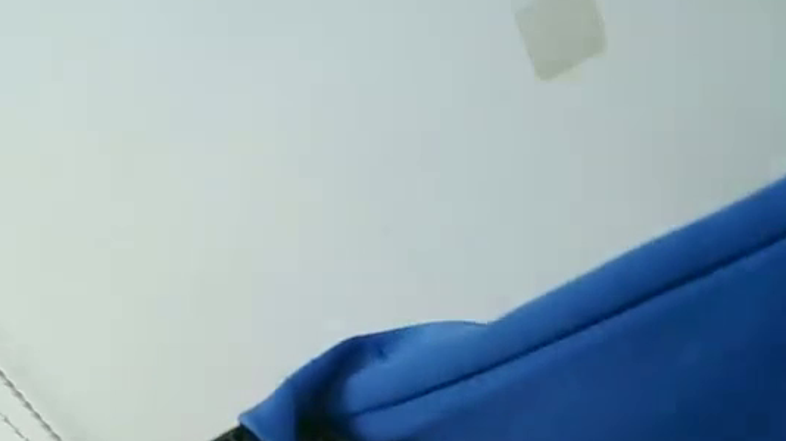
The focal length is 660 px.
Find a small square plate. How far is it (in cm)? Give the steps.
Position in the image: (560, 22)
Endpoints: (524, 41), (597, 11)
Span in pixels = √((597 − 524)² + (41 − 11)²) = 79 px
Actual span ≈ 6.2 cm
Depth = focal length × actual span ÷ span in pixels = 660 × 6.2 ÷ 79 = 51.8 cm
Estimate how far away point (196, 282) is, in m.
0.613
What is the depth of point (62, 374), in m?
0.635
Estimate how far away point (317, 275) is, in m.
0.613
